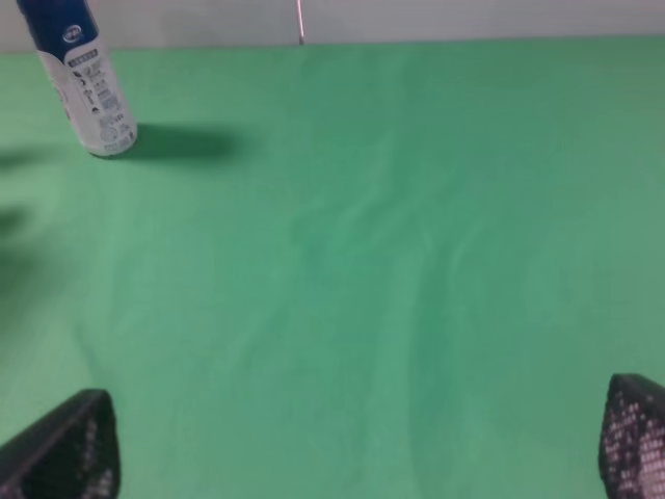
Say how far the tool tip is from the blue-capped white bottle at (x=63, y=28). Answer in cm.
I'd put it at 43.6 centimetres.
